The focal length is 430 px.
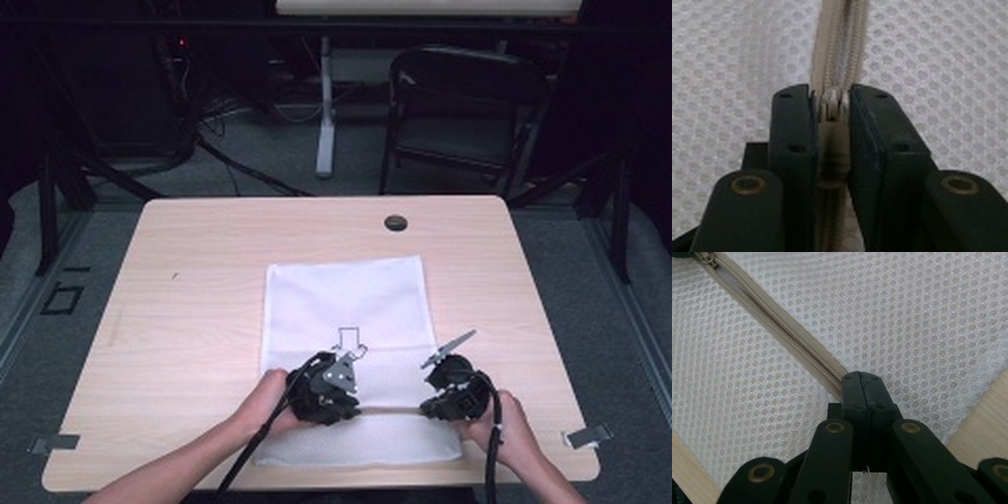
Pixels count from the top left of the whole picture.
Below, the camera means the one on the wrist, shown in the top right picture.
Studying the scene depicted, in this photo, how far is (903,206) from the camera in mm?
78

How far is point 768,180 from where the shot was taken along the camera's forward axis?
0.071 meters

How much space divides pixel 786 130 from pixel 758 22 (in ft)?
0.190

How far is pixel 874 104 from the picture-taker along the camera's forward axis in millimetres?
93

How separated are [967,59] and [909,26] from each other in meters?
0.021

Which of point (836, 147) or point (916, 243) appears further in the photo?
point (836, 147)

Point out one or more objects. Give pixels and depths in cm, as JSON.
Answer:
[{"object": "zipper slider", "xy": [833, 104], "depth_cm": 10.6}]

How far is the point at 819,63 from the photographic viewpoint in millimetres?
116

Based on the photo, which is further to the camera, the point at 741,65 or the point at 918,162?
the point at 741,65

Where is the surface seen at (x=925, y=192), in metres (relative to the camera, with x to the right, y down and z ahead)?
(0.014, 0.011, 0.072)

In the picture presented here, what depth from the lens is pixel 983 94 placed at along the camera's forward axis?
0.434ft

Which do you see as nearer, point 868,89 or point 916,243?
point 916,243

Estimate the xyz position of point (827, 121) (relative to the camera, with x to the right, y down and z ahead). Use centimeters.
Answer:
(-0.3, -0.1, 10.3)

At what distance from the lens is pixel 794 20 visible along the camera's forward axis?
0.422ft

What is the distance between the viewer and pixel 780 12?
130mm

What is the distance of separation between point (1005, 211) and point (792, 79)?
0.221 ft

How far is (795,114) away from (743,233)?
1.36 inches

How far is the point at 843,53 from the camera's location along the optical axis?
119 millimetres
